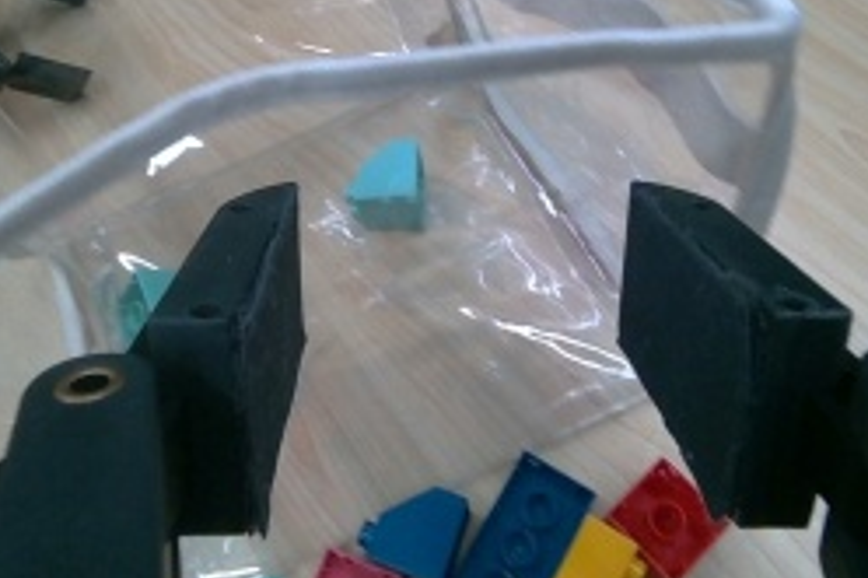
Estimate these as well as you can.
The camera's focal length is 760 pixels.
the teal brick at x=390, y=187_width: 4 cm
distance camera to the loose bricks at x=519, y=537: 29 cm
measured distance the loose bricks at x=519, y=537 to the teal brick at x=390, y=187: 15 cm
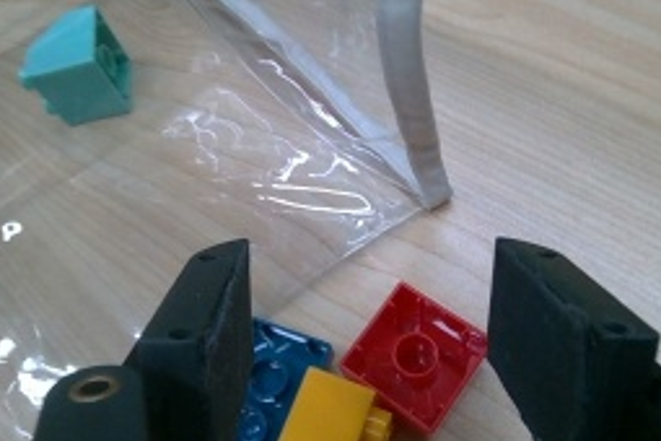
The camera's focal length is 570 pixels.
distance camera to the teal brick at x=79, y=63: 22 cm
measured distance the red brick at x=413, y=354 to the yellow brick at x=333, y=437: 4 cm
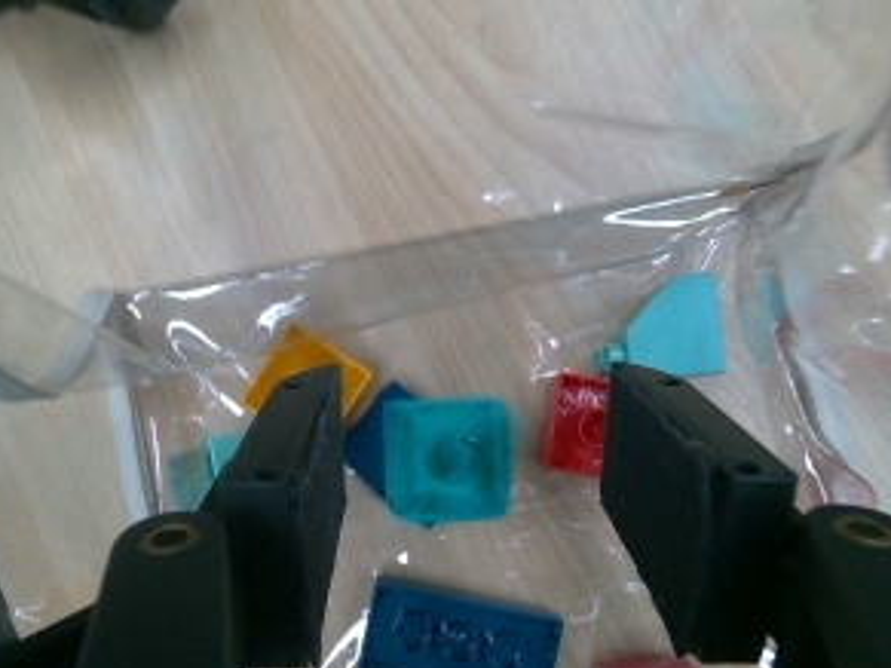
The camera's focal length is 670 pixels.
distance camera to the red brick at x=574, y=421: 22 cm
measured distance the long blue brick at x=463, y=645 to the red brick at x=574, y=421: 8 cm
